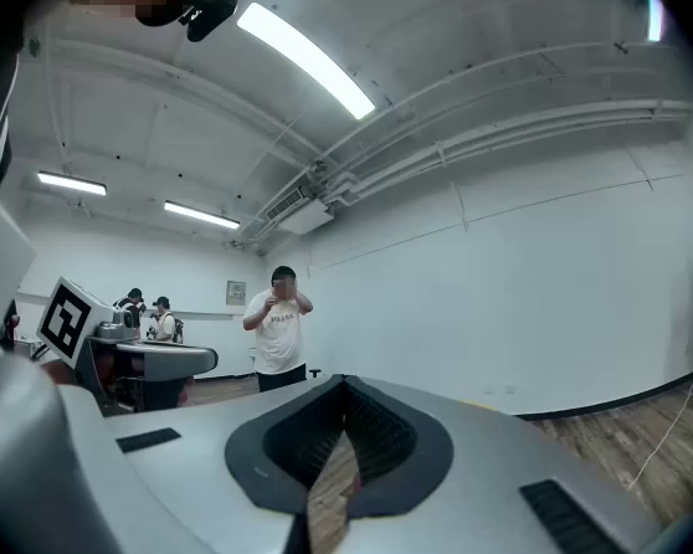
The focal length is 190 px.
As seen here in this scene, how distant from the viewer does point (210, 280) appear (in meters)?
3.646

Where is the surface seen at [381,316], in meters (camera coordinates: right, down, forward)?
(0.464, 0.510, 2.404)

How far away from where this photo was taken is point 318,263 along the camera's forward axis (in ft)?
11.037

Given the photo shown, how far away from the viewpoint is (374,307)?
98.42 inches

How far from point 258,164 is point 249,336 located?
11.917 ft

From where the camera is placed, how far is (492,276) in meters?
1.653

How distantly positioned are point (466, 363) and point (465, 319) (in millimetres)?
461

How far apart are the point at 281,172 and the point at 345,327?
8.587 feet

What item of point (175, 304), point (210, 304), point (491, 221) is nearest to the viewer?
point (491, 221)

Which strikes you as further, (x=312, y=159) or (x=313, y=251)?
(x=313, y=251)

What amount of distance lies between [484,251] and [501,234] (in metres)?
0.256

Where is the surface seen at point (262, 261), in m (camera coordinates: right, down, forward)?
(-2.202, -0.420, 4.700)

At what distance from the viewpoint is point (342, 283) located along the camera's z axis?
2.935m

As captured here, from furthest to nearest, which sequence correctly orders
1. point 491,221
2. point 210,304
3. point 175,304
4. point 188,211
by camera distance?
point 210,304 > point 175,304 > point 188,211 > point 491,221

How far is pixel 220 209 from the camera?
3150 millimetres

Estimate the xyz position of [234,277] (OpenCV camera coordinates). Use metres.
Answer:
(-2.655, -0.002, 4.057)

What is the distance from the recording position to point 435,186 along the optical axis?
2.184m

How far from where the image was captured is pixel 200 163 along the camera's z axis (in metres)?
2.150

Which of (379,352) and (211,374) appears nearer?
(379,352)

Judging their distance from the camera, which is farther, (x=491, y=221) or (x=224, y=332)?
(x=224, y=332)

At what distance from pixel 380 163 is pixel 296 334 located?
263.5 centimetres

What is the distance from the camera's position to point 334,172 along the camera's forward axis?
2485mm

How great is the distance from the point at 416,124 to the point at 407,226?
1261mm
